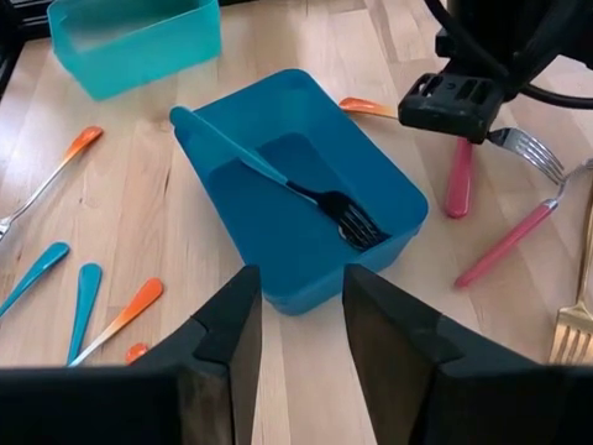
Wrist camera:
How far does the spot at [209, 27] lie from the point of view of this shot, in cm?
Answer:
44.1
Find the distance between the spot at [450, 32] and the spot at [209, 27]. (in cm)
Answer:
27.9
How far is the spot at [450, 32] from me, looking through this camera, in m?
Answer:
0.269
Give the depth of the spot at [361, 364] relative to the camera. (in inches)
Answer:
3.6
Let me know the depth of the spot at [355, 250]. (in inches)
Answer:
13.0
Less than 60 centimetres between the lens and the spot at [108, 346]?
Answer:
Yes
